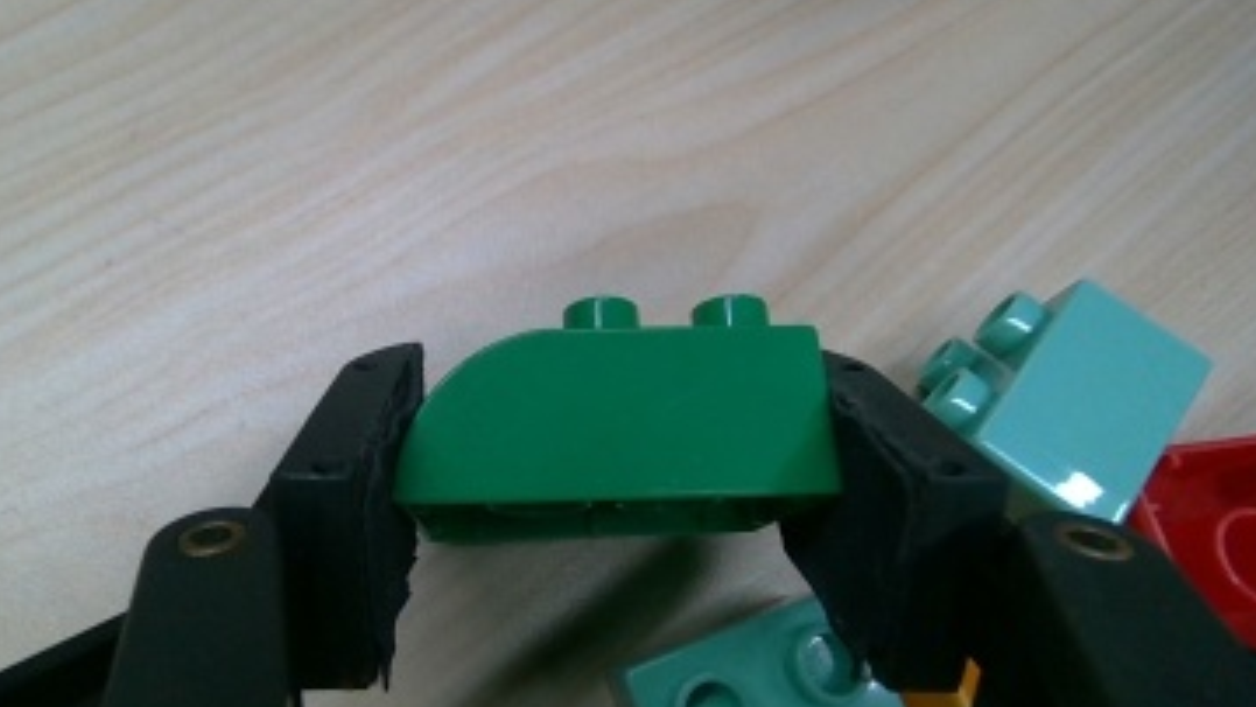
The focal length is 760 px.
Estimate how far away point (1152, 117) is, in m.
0.15
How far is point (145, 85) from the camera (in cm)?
14.7
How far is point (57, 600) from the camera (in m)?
0.11
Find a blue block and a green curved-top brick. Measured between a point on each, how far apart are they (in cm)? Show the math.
Blue block: pixel (1068, 386), depth ≈ 9.6 cm
Green curved-top brick: pixel (610, 428), depth ≈ 7.9 cm
Offset across the image ≈ 6.0 cm
Depth offset = 9.6 - 7.9 = 1.7 cm
Distance = √(offset across the image² + depth offset²) = √(6.0² + 1.7²) = 6.2 cm
